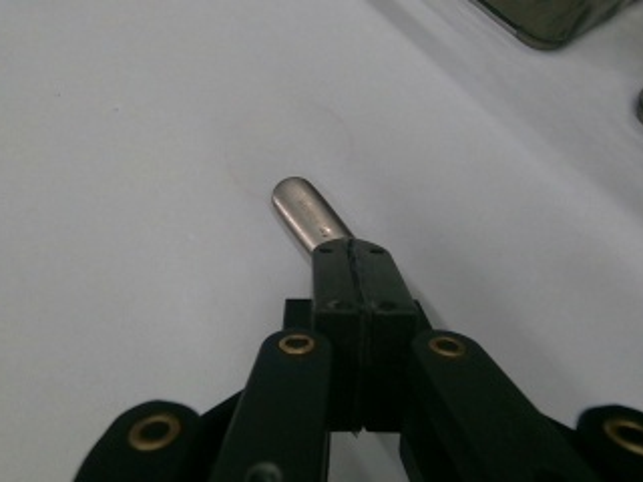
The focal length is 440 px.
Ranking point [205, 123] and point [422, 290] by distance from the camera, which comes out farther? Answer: point [205, 123]
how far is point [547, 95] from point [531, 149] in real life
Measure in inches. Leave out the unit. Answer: 0.9
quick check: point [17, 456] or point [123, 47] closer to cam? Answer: point [17, 456]
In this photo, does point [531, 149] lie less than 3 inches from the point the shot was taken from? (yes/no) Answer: No.
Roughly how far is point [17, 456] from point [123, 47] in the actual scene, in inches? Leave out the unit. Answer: 5.2
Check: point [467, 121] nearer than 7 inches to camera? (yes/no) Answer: Yes.
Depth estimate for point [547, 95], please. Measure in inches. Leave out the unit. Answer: 5.6
